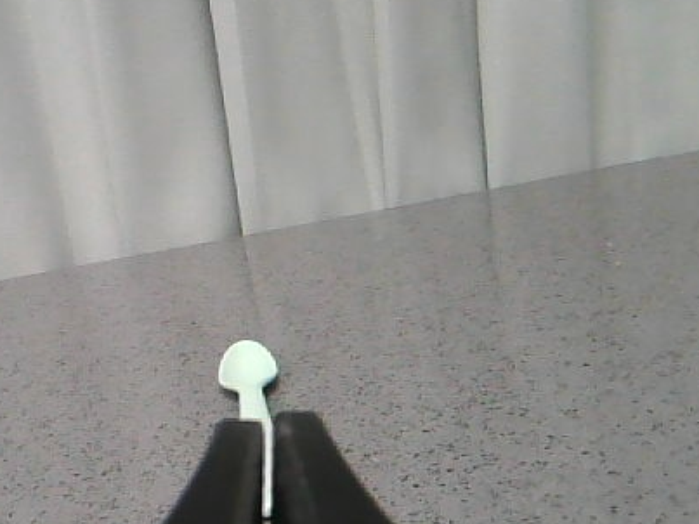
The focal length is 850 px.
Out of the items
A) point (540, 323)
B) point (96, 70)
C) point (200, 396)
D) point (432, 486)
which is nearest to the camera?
point (432, 486)

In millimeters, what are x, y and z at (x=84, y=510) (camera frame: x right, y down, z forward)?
(-116, 109, 368)

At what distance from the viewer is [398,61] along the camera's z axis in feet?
2.450

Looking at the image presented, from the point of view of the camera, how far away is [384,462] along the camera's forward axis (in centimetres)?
38.0

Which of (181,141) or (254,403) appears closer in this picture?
(254,403)

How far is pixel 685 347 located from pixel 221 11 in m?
0.447

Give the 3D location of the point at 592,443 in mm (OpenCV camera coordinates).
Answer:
(102, 77, 378)

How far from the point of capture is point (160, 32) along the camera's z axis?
70.7 cm

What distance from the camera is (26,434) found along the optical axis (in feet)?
1.447

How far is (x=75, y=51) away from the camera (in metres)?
0.701

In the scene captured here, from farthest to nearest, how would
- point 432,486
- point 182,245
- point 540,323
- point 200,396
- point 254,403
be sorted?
point 182,245, point 540,323, point 200,396, point 254,403, point 432,486

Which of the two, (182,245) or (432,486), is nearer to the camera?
(432,486)

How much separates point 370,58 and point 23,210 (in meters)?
0.332

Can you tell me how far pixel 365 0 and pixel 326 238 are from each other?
0.208 meters

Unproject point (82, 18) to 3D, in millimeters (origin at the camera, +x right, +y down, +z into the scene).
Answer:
(-219, -201, 687)

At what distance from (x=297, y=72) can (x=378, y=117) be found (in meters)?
0.084

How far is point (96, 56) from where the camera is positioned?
0.695 m

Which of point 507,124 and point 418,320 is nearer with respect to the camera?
point 418,320

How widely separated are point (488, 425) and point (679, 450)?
3.07 inches

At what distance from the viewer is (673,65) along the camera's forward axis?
82.4 centimetres

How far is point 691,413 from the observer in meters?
0.393

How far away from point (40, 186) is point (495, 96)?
410 mm

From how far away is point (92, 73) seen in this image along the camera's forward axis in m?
0.704
